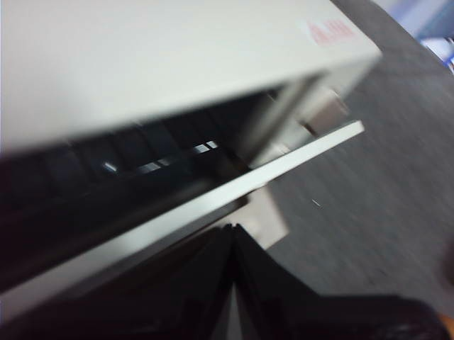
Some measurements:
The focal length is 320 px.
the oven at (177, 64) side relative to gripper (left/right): Left
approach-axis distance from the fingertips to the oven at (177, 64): 40 mm
